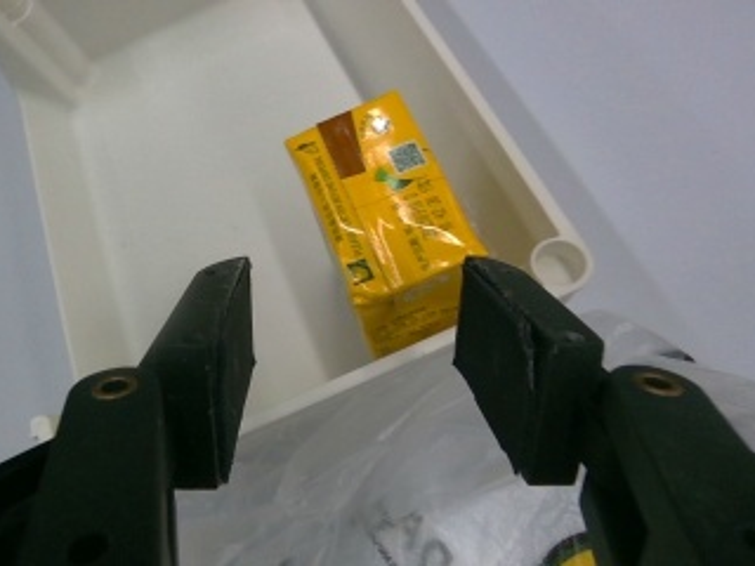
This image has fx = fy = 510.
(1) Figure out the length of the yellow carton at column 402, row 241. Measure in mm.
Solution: Best guess, 75 mm.
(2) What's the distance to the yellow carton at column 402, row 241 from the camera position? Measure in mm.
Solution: Close to 143 mm.
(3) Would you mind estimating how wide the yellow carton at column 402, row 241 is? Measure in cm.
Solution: Best guess: 3.6 cm.
